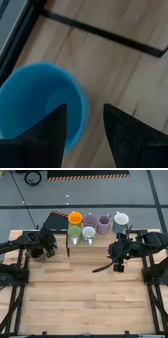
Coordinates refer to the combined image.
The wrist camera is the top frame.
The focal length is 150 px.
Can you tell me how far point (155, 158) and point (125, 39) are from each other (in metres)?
0.188

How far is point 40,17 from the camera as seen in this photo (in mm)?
244

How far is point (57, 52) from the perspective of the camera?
230 mm

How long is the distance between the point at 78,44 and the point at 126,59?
73 millimetres

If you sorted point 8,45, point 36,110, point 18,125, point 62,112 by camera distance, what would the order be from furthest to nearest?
point 8,45, point 36,110, point 18,125, point 62,112

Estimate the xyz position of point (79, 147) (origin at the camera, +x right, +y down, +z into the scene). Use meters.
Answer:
(-0.006, 0.086, 0.205)

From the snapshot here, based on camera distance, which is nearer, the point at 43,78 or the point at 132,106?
the point at 43,78

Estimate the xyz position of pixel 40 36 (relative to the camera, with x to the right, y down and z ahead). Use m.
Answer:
(-0.069, -0.076, 0.239)

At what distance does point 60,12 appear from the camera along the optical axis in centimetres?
23.9

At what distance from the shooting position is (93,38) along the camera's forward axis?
22.3 cm

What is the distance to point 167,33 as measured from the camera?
20.7 centimetres

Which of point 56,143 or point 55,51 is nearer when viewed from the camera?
point 56,143

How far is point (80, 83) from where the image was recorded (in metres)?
0.217

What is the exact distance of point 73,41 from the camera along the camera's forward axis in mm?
228

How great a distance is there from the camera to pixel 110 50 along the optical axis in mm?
217

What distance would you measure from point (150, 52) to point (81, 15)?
0.114 metres

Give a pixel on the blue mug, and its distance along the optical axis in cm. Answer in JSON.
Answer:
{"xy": [37, 105], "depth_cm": 18.2}

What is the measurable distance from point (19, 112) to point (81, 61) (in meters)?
0.113
